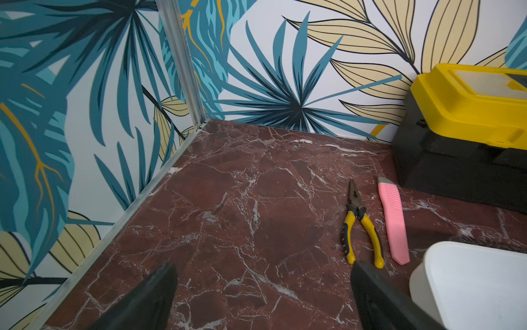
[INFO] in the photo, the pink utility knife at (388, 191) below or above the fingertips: Above
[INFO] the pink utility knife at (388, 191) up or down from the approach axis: Down
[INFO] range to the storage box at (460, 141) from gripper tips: 344 millimeters
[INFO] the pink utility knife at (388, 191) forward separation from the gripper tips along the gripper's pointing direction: 229 millimeters
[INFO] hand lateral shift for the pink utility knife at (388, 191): Right by 240 millimeters
